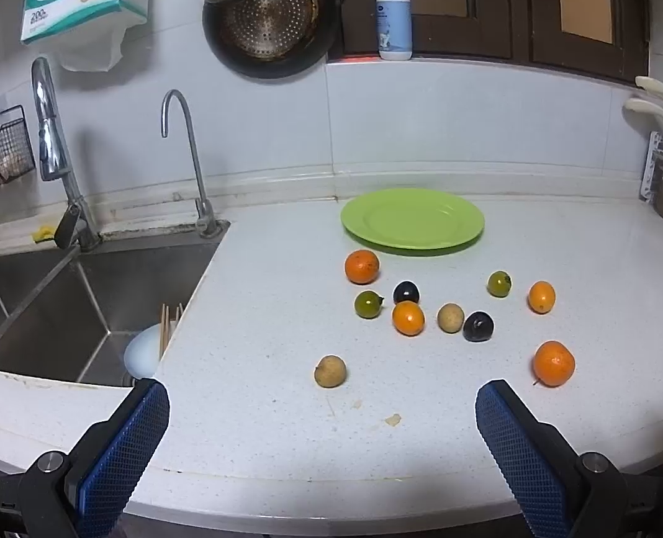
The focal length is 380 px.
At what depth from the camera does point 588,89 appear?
0.561m

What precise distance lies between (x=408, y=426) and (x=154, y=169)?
644 millimetres

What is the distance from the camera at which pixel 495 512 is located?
211 millimetres

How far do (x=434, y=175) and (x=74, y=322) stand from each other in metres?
0.732

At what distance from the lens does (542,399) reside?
0.910 feet

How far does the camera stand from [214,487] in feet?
0.768

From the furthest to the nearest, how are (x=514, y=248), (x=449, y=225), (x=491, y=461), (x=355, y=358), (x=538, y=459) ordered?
(x=449, y=225) → (x=514, y=248) → (x=355, y=358) → (x=491, y=461) → (x=538, y=459)

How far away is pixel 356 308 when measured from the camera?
388mm

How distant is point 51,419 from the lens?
0.902 feet

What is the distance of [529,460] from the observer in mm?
73

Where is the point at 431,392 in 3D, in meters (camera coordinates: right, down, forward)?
(0.085, 0.103, 0.301)

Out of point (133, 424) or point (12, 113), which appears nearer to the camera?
point (133, 424)

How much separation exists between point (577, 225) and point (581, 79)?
0.302m

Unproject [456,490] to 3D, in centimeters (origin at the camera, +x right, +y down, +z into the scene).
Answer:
(8.7, 15.2, 22.1)

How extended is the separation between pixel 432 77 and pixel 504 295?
1.309 feet

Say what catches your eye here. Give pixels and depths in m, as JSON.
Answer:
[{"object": "empty green plate", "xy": [412, 218], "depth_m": 0.584}, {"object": "steel sink", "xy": [35, 307], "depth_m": 0.504}, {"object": "tan fruit", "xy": [330, 370], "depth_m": 0.307}]

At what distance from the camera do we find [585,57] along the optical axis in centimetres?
58.0

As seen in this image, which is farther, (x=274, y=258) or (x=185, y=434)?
(x=274, y=258)
